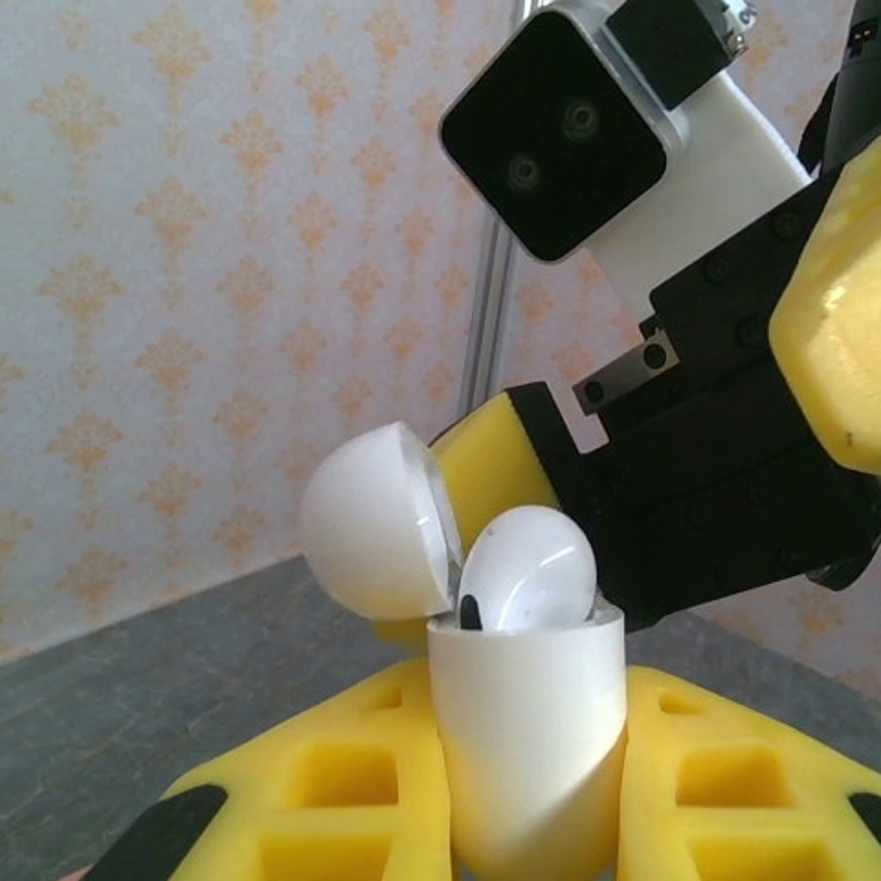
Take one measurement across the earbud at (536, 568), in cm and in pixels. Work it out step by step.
True size ≈ 1.4 cm
Edge pixels: (463, 568), (595, 568)
Size in pixels = 595 - 463 = 132 px
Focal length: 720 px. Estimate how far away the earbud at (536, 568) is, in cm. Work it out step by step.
Depth = focal length × true size / size in pixels = 720 × 1.4 / 132 = 7.6 cm
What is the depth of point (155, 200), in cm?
56.8
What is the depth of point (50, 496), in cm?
57.4
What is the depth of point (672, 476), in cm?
16.4
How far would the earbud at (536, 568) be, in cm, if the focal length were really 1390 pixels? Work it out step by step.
Depth = focal length × true size / size in pixels = 1390 × 1.4 / 132 = 14.7 cm
